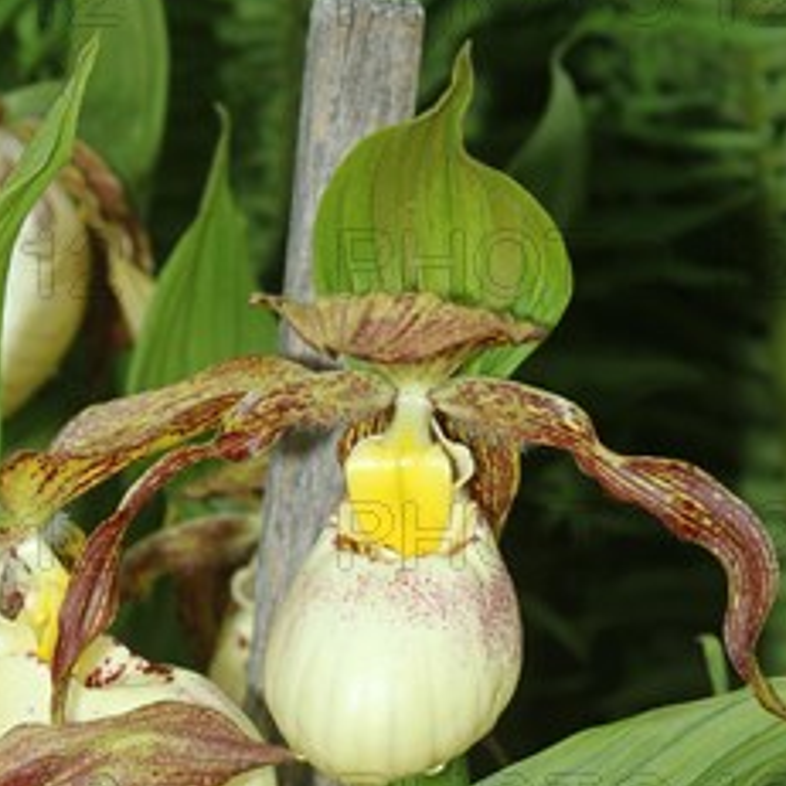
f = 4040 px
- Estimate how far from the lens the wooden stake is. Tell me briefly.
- About 72.6 cm.
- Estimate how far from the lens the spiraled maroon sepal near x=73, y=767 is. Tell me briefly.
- About 66.4 cm.
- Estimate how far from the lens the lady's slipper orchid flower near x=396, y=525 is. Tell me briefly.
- About 68.9 cm.
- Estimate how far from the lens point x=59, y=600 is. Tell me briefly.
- About 70.3 cm.
